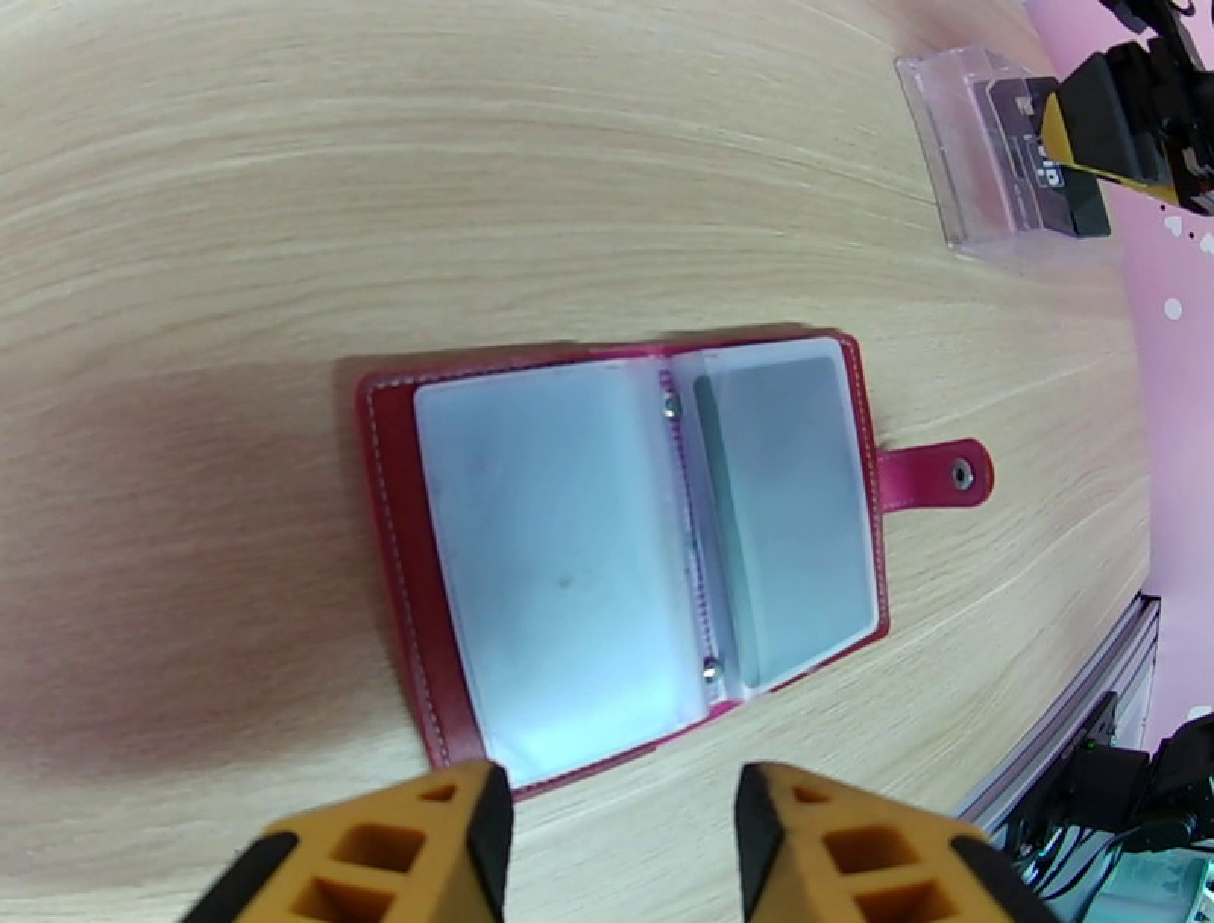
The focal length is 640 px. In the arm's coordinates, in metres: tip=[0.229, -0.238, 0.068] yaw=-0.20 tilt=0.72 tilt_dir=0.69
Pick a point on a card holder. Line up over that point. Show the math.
Card holder: pixel (630, 536)
Going straight down, the gripper lands at: (508, 701)
Gap right in the image ≈ 0.030 m
Gap up in the image ≈ 0.038 m
Image right, in the arm's axes = (cos(yaw), sin(yaw)) = (cos(-0.20), sin(-0.20)) = (0.980, -0.199)
Image up, in the arm's axes = (-sin(yaw), cos(yaw)) = (0.199, 0.980)
Move = gap right × image right + gap up × image up = 0.030 × (0.980, -0.199) + 0.038 × (0.199, 0.980) = (0.037, 0.031) m
Goal = tip + move = (0.229, -0.238) + (0.037, 0.031) = (0.266, -0.207) m
Length of the move = √(0.037² + 0.031²) = 0.048 m
Lined up to begin with (within 0.02 m)? 0.048 ≥ 0.02, so no
